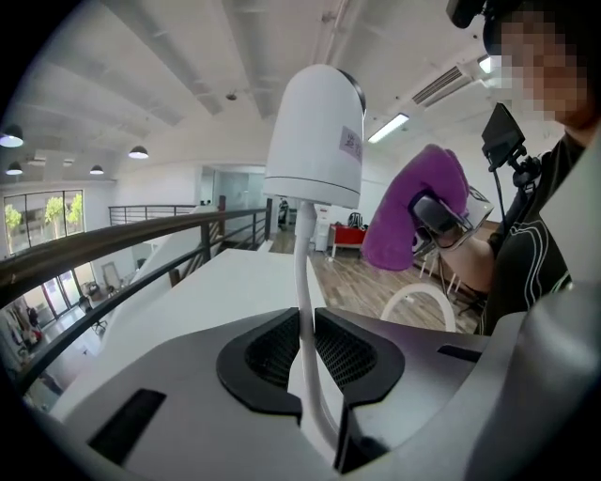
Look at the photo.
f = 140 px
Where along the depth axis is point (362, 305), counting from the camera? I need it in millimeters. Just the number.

1724

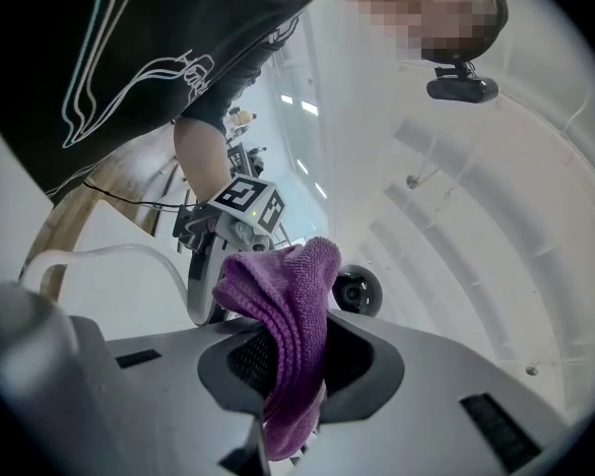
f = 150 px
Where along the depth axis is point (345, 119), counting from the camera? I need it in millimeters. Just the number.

1951

